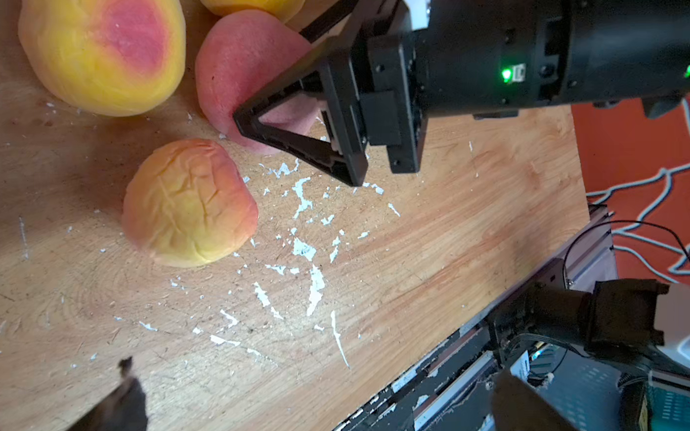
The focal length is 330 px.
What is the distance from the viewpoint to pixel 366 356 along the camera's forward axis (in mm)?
310

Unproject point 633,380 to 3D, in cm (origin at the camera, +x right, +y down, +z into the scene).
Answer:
(51.0, 27.5, 66.3)

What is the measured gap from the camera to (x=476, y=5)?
144 mm

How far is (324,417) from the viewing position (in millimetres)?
282

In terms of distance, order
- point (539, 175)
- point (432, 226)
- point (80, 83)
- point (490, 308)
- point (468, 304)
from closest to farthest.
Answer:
1. point (80, 83)
2. point (432, 226)
3. point (468, 304)
4. point (490, 308)
5. point (539, 175)

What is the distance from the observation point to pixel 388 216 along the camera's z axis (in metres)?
0.331

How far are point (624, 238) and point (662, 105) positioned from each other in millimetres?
654

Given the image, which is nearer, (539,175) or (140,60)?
(140,60)

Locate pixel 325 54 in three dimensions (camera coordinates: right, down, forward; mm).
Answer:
(-9, -63, 138)

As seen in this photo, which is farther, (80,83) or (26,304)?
(26,304)

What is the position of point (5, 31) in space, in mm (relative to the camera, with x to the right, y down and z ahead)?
(-186, -94, 159)

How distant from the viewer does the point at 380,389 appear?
320 millimetres

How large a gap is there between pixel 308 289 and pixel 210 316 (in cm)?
8.1

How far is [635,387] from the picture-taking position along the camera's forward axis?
66.0cm

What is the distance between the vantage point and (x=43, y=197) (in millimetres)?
169

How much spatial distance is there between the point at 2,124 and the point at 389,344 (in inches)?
12.82

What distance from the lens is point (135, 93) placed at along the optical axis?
0.493 ft

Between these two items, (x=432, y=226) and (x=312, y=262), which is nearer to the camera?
(x=312, y=262)

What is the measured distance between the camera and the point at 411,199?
353 mm

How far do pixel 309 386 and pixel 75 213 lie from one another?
207mm

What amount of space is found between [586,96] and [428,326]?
265 mm

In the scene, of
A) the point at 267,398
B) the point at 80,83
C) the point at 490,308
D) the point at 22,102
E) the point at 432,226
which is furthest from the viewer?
the point at 490,308

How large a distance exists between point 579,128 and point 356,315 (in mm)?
599
